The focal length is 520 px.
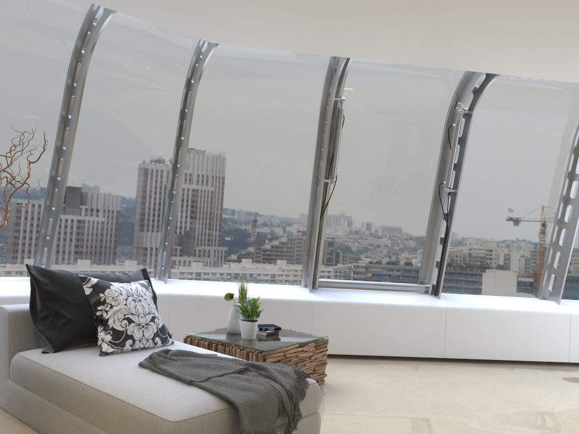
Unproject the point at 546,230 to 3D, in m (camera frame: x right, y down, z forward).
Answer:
(3.16, 0.17, 6.38)

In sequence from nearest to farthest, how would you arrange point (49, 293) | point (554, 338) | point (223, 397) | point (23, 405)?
1. point (223, 397)
2. point (23, 405)
3. point (49, 293)
4. point (554, 338)

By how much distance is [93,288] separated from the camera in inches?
140

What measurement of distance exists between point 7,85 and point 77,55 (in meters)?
0.65

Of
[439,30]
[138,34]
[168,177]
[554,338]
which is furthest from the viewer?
[554,338]

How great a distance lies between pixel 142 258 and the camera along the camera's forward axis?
5784 mm

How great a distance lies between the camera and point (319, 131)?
18.8 feet

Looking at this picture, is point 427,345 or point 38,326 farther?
point 427,345

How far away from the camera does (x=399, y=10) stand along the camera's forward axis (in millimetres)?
3558

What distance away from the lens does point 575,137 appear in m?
6.10

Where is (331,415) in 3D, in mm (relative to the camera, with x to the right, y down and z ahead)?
(312, 1472, 3845)

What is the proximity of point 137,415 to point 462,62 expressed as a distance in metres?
3.74

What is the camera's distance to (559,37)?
383 cm

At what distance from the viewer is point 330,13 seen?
3670mm

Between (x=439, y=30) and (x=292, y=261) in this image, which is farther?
(x=292, y=261)

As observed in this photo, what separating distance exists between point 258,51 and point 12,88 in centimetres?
229

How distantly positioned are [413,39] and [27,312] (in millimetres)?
3505

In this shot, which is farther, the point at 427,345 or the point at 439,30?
the point at 427,345

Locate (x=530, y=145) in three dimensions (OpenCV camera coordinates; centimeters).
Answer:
(284, -84, 609)

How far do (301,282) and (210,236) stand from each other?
121 centimetres

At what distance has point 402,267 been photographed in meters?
6.29

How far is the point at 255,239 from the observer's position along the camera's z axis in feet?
19.7

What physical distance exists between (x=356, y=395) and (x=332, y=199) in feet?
7.72
